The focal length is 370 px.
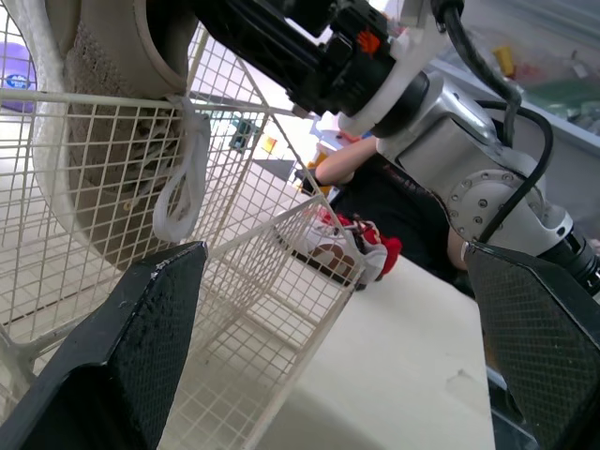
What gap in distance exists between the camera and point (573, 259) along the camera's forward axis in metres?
0.232

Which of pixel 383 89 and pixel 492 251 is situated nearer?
pixel 492 251

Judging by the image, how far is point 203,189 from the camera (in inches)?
7.73

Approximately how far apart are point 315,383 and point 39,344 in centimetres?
24.2

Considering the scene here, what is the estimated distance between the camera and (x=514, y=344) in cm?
7.7

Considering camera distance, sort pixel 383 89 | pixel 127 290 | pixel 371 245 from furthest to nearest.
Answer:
pixel 371 245, pixel 383 89, pixel 127 290

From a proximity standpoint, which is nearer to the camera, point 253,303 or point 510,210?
point 510,210

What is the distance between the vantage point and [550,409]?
0.065 m

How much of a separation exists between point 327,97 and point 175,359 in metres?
0.137

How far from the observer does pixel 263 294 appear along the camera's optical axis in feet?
1.222

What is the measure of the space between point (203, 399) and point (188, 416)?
0.017m

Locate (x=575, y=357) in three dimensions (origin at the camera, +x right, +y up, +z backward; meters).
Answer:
(0.046, -0.022, -0.061)

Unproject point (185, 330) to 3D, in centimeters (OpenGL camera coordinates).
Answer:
(-2.6, -2.4, -8.2)

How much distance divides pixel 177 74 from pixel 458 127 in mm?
155

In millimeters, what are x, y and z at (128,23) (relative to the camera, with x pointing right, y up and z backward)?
(-60, 70, -127)

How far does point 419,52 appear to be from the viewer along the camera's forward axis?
165 mm

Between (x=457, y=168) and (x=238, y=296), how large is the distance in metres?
0.205

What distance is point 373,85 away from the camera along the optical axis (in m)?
0.175

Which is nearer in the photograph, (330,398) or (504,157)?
(504,157)

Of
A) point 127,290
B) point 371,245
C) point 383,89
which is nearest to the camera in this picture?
point 127,290

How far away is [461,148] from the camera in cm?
21.7

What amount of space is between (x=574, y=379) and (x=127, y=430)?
0.075 m

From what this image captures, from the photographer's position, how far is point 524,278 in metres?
0.075
